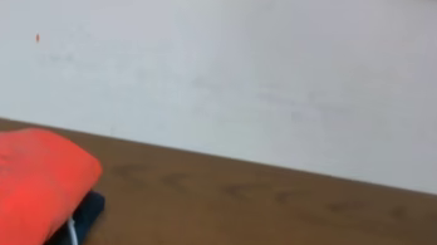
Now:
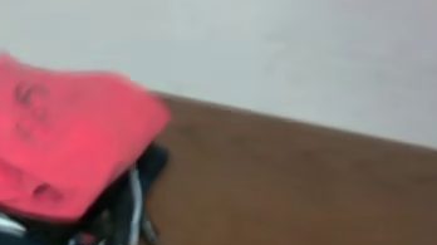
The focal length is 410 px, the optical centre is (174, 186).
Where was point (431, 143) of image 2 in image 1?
[339, 173]
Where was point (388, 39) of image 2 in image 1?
[296, 86]
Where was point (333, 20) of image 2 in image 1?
[248, 70]
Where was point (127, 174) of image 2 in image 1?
[64, 226]
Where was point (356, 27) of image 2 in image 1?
[267, 76]
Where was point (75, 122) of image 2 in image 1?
[12, 186]
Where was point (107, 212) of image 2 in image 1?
out of view
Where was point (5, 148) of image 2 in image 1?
out of view
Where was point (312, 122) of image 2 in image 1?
[236, 157]
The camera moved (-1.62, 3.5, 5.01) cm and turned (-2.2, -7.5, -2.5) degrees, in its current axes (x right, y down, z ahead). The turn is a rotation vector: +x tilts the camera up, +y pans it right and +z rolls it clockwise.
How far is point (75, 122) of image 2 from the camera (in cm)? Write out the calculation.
Match in image 1: (12, 186)
Lens distortion: small
Corrected for the turn = (12, 186) rotated by (2.2, 7.5, 2.5) degrees = (72, 165)
Shift in y = 165 - 122 = 43 px
Pixels from centre = 165 - 186 = -21 px
Depth = (focal length * move down - pixels from centre * move ahead) / shift = (410 * 3.5 - (-21) * 5.01) / 43 = (1435 - (-105.21)) / 43 = 1540.21 / 43 = 35.8 cm
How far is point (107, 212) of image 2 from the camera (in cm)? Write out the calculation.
Match in image 1: out of view, so can't triangulate
Depth ~ 40.5 cm
